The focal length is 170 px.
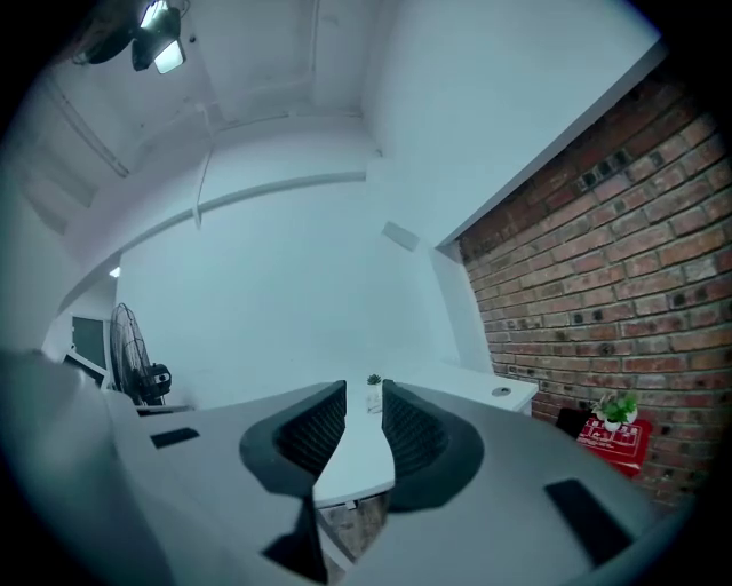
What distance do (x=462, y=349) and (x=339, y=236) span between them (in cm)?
94.6

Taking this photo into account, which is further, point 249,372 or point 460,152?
point 249,372

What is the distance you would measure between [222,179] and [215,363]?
1.241 m

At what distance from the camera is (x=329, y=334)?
880mm

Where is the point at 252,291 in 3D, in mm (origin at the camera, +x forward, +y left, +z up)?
(855, 629, 30)

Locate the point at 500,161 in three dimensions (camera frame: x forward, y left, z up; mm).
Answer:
(413, -461, 463)

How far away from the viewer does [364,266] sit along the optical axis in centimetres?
99.1

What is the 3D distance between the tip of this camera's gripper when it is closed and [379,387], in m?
0.767

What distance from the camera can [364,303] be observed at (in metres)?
0.945

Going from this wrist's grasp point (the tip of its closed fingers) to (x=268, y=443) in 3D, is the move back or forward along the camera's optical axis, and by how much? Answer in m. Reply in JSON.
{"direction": "back", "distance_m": 0.063}

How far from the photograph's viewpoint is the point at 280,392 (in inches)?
30.47

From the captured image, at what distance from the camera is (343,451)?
0.393m

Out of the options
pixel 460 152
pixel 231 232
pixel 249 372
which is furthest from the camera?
pixel 231 232

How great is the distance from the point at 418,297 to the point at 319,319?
0.579 meters

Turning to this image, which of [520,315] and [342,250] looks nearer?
[520,315]

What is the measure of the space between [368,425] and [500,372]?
0.745 m

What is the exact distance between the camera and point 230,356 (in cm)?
76.3

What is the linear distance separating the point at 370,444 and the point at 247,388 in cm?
72.4

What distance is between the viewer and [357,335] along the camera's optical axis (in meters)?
0.902

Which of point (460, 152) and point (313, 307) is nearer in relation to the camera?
point (460, 152)

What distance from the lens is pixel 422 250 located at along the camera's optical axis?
0.949 m

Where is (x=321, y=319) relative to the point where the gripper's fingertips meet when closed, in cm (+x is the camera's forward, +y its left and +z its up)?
(78.3, 22.5, -7.0)

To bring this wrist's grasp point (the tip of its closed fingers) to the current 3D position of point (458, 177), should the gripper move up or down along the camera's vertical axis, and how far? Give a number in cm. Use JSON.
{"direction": "up", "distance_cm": 56.6}

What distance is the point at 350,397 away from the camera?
0.789 m

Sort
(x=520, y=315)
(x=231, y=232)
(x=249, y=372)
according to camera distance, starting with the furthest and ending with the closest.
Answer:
(x=231, y=232), (x=249, y=372), (x=520, y=315)

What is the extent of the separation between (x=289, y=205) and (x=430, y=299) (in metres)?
1.063

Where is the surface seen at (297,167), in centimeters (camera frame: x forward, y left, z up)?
(99.2, 47.3, 89.6)
